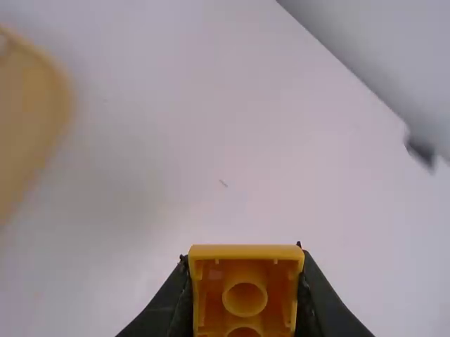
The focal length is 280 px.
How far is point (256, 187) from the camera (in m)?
0.24
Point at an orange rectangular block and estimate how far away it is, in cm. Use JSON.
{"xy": [244, 283], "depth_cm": 7.2}
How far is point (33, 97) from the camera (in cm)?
17.0
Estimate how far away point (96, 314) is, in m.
0.18
